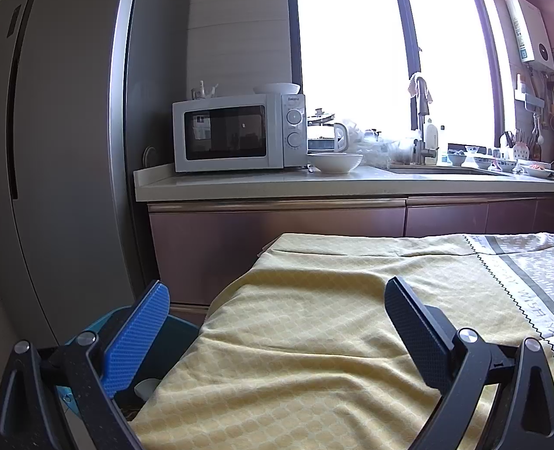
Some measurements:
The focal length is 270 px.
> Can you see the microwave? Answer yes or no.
yes
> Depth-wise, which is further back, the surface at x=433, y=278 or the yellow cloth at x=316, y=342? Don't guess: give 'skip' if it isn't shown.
the surface at x=433, y=278
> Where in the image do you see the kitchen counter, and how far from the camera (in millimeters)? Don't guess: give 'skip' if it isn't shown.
x=359, y=180, 659 millimeters
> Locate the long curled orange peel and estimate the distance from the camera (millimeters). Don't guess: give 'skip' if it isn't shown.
skip
